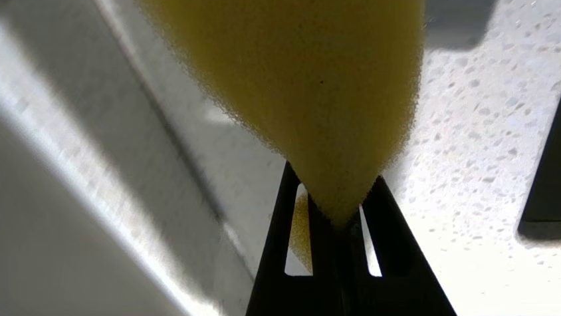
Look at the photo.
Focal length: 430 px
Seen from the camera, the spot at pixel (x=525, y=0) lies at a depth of 5.1 inches.
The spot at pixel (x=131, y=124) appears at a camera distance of 6.3 inches.
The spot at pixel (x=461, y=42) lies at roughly 5.6 inches from the camera.
